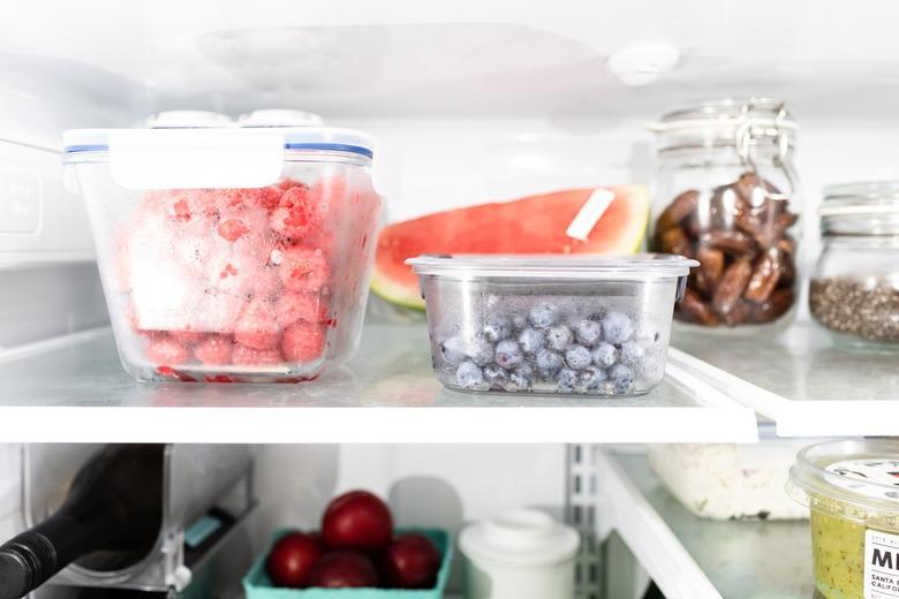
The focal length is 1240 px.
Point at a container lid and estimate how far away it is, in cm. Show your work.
Location: (553, 265)
Edge pixels: (406, 263), (696, 265)
Apparent size = √((696 − 406)² + (265 − 263)²) = 290 px
Physical size ≈ 15.2 cm
Depth = focal length × physical size / apparent size = 1240 × 15.2 / 290 = 65.0 cm
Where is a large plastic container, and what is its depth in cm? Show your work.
Location: (229, 247)
Edge pixels: (70, 182), (365, 283)
Apparent size = √((365 − 70)² + (283 − 182)²) = 312 px
Physical size ≈ 16.6 cm
Depth = focal length × physical size / apparent size = 1240 × 16.6 / 312 = 66.0 cm
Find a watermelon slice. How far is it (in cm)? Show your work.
Location: (507, 234)
Edge pixels: (376, 259), (648, 209)
Apparent size = √((648 − 376)² + (259 − 209)²) = 277 px
Physical size ≈ 19.7 cm
Depth = focal length × physical size / apparent size = 1240 × 19.7 / 277 = 88.2 cm
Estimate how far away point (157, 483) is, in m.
0.779
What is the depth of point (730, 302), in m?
0.790
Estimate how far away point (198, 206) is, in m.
0.655
